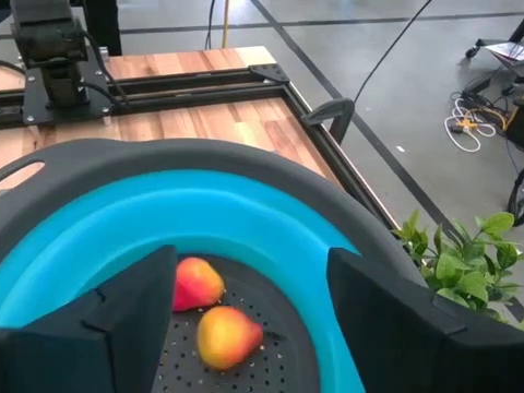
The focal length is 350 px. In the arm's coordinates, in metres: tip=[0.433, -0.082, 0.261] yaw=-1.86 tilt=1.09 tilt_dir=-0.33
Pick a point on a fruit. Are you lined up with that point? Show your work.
Fruit: at (229, 334)
Going straight down, the gripper lands at: (231, 353)
Offset right in the picture ≈ 0.000 m
Offset up in the picture ≈ 0.008 m
Picture right, in the arm's axes = (cos(yaw), sin(yaw)) = (cos(-1.86), sin(-1.86)) = (-0.285, -0.958)
Picture up, in the arm's axes = (-sin(yaw), cos(yaw)) = (0.958, -0.285)
Move = offset right · picture right + offset up · picture up = 0.000 · (-0.285, -0.958) + 0.008 · (0.958, -0.285) = (0.008, -0.002) m
New position = tip + move = (0.433, -0.082) + (0.008, -0.002) = (0.441, -0.084) m
Distance to move = √(0.008² + (-0.002)²) = 0.008 m
Lined up (within 0.02 m)? 0.008 < 0.02, so yes
